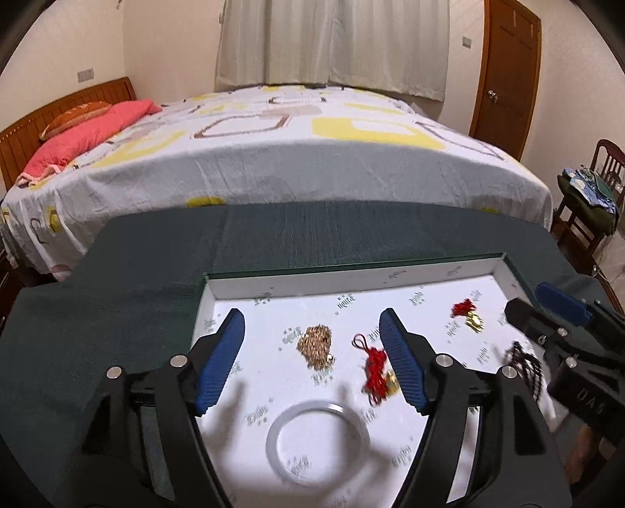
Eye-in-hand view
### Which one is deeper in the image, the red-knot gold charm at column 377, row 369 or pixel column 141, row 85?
pixel column 141, row 85

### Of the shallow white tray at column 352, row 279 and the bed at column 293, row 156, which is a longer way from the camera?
the bed

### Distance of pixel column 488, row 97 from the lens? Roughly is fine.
131 cm

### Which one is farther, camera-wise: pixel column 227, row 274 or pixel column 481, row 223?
pixel column 481, row 223

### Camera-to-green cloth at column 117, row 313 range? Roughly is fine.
19 cm

